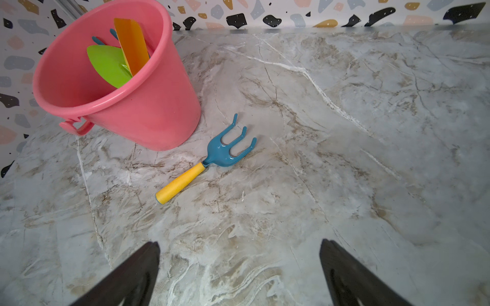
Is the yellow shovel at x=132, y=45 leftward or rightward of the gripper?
Left.

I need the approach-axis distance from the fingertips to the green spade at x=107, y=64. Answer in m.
Approx. 0.264 meters.

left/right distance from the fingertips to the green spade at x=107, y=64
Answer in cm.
23.5 centimeters left.

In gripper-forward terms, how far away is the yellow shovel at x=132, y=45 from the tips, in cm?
Approx. 25.1 centimeters.

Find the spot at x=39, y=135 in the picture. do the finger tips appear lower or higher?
Lower.

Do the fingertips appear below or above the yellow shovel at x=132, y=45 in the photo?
Below.

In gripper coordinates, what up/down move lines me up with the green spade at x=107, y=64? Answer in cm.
8.2 centimeters up.

